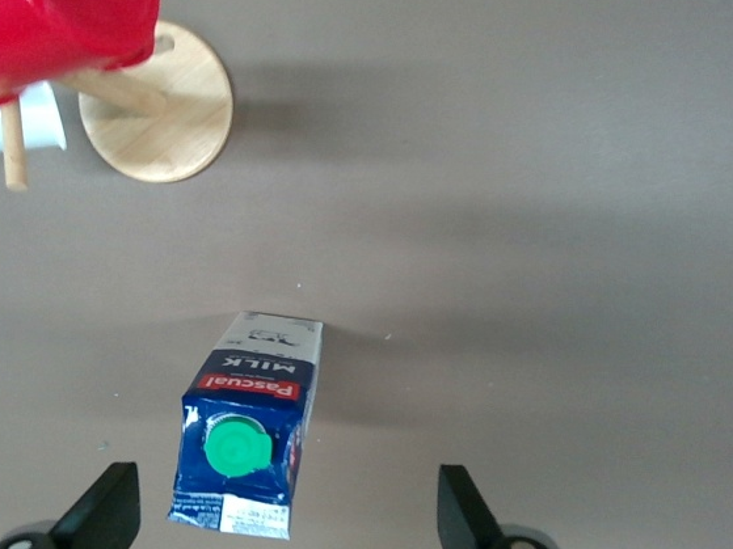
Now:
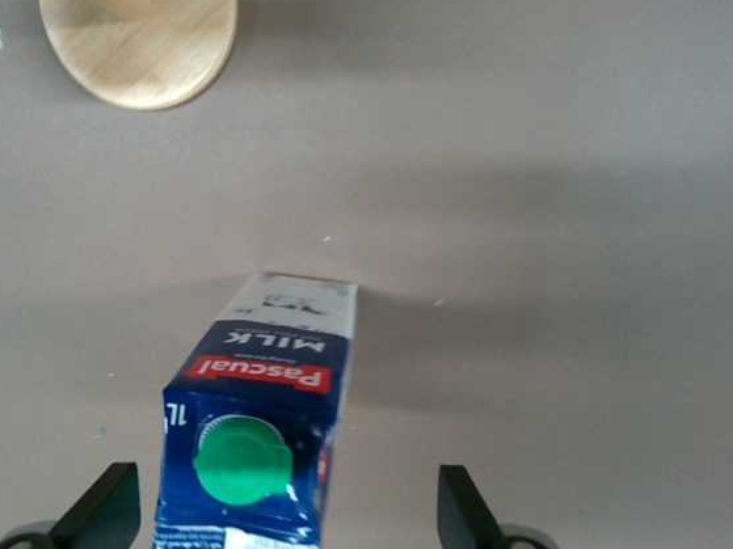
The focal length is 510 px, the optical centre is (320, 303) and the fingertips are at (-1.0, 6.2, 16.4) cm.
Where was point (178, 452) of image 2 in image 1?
[192, 440]
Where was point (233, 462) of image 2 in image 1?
[230, 447]
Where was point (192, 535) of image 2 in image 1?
[199, 500]
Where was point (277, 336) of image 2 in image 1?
[260, 361]
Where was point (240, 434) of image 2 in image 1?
[235, 427]
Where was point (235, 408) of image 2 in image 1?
[232, 409]
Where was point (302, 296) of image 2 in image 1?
[279, 331]
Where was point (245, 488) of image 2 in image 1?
[239, 464]
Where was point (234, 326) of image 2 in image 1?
[228, 354]
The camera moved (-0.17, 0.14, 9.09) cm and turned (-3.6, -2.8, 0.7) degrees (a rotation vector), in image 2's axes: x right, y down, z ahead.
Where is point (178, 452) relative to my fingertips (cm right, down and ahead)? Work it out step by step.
In image 1: (192, 440)
Lens distortion: small
Corrected for the turn = (192, 440) rotated by (3.6, 2.8, -0.7) degrees = (221, 406)
Shift in y = 406 - 452 = -46 px
Pixels from centre = 406 - 303 = 103 px
Depth = (focal length · move down - pixels from centre · move ahead) / shift = (510 · 0.14 - 103 · 9.09) / (-46) = (71.4 - 936.27) / (-46) = -864.87 / (-46) = 18.8 cm
Right of the camera = (x - centre x) · depth / focal length = (178 - 320) · 18.8 / 510 = -5.2 cm
Down from the camera = (y - centre y) · depth / focal length = (452 - 303) · 18.8 / 510 = 5.5 cm
From the fingertips = (right, down, depth) - fingertips = (-5.2, 5.5, 18.8) - (-1.0, 6.2, 16.4) = (-4.2, -0.7, 2.4) cm
Between the fingers? no
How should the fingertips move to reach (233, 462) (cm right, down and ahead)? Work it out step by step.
In image 1: (230, 447)
Lens distortion: small
Corrected for the turn = (230, 447) rotated by (3.6, 2.8, -0.7) degrees = (258, 413)
Shift in y = 413 - 462 = -49 px
Pixels from centre = 413 - 303 = 110 px
Depth = (focal length · move down - pixels from centre · move ahead) / shift = (510 · 0.14 - 110 · 9.09) / (-49) = (71.4 - 999.9) / (-49) = -928.5 / (-49) = 18.9 cm
Right of the camera = (x - centre x) · depth / focal length = (233 - 320) · 18.9 / 510 = -3.2 cm
Down from the camera = (y - centre y) · depth / focal length = (462 - 303) · 18.9 / 510 = 5.9 cm
From the fingertips = (right, down, depth) - fingertips = (-3.2, 5.9, 18.9) - (-1.0, 6.2, 16.4) = (-2.2, -0.3, 2.5) cm
Between the fingers? no
